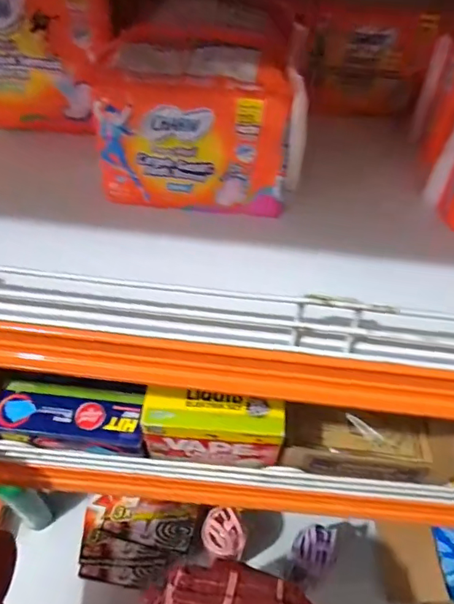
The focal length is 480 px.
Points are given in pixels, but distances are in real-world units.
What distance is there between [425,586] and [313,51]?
0.72 metres

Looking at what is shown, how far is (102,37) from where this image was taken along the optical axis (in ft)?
1.15

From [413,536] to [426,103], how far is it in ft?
2.06

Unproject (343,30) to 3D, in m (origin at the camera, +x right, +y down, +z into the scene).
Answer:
(0.101, -0.236, 0.417)

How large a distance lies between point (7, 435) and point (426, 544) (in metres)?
0.62

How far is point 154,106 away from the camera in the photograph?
310 mm

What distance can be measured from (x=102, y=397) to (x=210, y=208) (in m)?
0.19

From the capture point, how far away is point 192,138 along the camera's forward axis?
12.53 inches

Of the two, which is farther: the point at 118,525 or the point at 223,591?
the point at 118,525

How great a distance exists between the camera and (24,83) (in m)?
0.39

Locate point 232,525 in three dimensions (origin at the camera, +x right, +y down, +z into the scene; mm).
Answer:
(8, 305, 655)

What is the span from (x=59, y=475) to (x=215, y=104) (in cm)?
36.2

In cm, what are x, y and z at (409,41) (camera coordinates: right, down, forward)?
(15.8, -22.5, 41.5)

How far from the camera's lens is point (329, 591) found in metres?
0.80

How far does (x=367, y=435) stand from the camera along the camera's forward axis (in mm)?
451

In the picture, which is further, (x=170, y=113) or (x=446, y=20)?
(x=446, y=20)

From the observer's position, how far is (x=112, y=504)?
2.463 feet

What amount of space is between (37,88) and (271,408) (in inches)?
12.61

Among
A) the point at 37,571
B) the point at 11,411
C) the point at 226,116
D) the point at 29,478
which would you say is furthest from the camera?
the point at 37,571

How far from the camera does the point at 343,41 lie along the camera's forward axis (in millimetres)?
422

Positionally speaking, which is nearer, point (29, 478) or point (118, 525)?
point (29, 478)

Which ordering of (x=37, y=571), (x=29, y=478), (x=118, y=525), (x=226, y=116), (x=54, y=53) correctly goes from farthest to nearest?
(x=37, y=571), (x=118, y=525), (x=29, y=478), (x=54, y=53), (x=226, y=116)

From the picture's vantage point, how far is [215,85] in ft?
1.01
